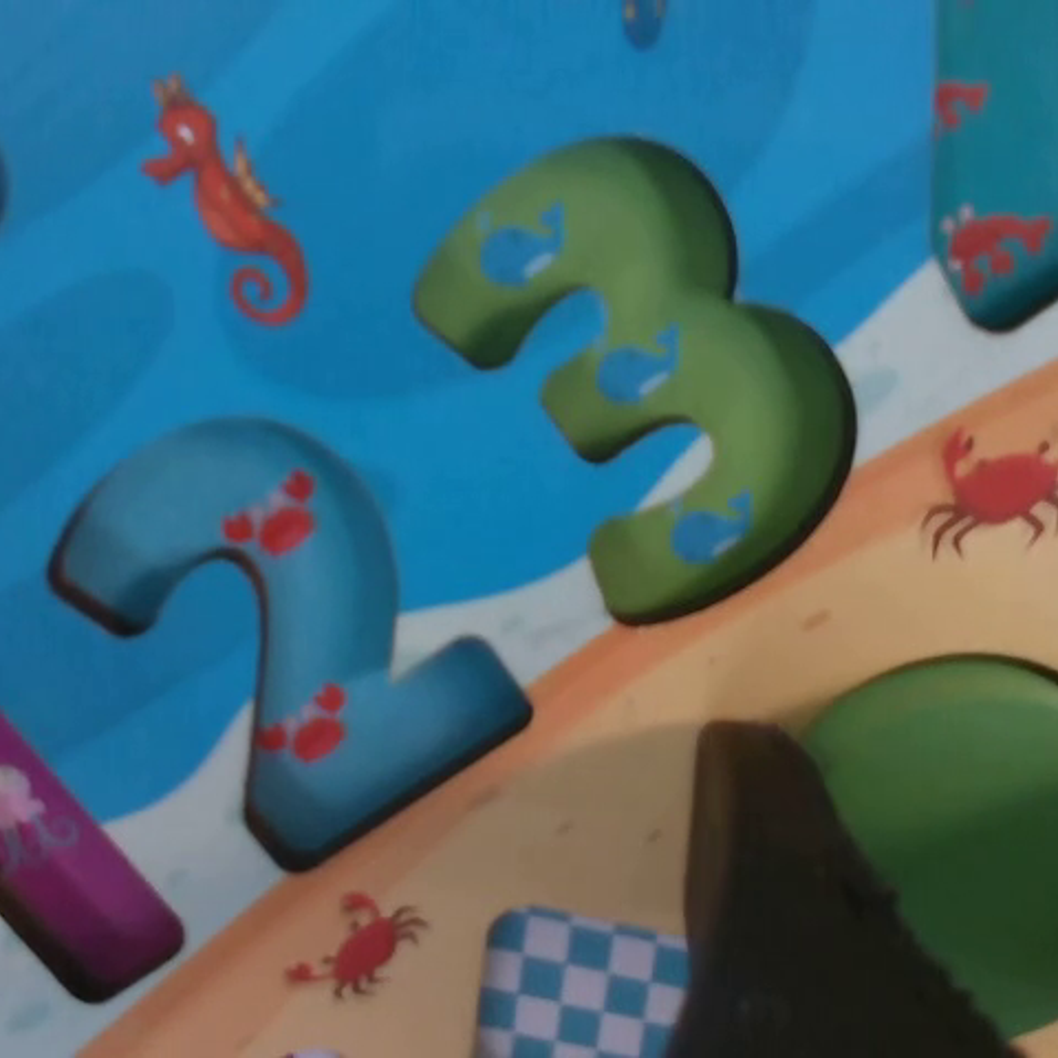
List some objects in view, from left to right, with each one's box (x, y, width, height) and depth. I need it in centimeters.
1. green number three: [414, 139, 441, 485]; 11.1 cm
2. blue checkered puzzle piece: [474, 908, 216, 150]; 12.8 cm

